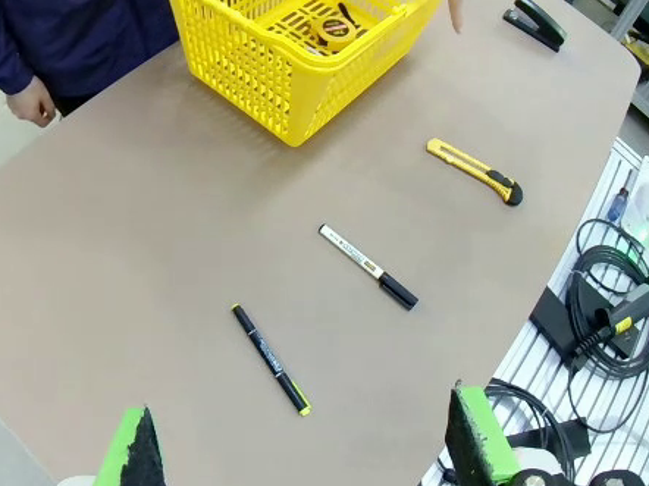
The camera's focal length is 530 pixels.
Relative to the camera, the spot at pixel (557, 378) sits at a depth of 75 cm.
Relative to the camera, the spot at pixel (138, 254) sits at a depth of 55 cm.
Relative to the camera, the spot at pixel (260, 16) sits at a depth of 73 cm.
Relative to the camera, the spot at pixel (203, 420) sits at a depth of 49 cm.
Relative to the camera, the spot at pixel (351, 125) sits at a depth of 69 cm.
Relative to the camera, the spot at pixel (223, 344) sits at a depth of 53 cm.
